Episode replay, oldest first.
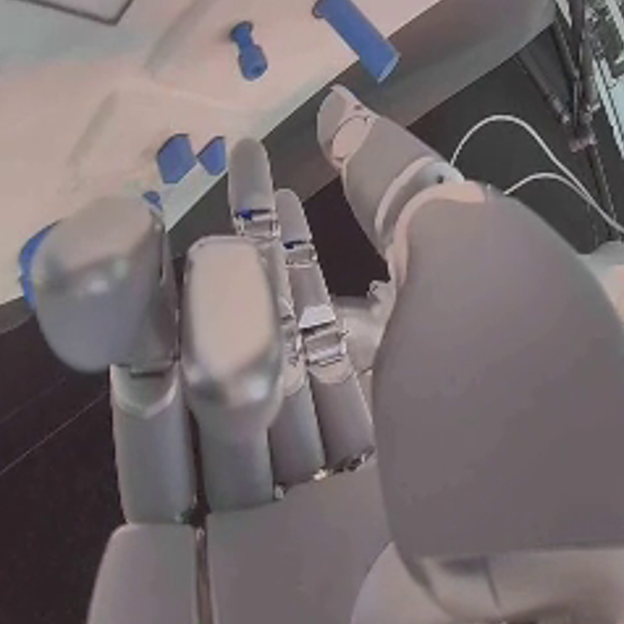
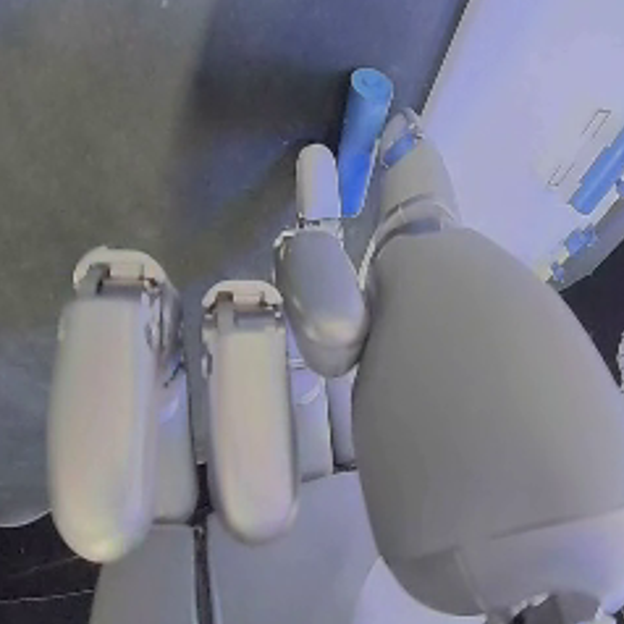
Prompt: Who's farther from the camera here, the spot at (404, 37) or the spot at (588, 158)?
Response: the spot at (588, 158)

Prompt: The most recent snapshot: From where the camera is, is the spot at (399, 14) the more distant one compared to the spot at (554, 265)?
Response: no

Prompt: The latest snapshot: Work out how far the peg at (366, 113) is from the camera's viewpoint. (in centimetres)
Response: 10.2 centimetres

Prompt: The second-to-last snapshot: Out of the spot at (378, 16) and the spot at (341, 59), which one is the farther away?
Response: the spot at (341, 59)

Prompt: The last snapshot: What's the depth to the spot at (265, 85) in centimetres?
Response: 9.9 centimetres

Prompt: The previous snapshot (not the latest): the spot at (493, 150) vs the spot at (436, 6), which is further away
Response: the spot at (493, 150)

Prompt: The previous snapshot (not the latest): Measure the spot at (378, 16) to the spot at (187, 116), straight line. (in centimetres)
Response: 13.7 centimetres

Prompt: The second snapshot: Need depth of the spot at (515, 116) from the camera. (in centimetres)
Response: 14.1 centimetres

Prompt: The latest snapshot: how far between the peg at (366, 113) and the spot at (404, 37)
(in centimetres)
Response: 2.7 centimetres

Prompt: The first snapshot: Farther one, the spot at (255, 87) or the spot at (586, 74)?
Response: the spot at (586, 74)

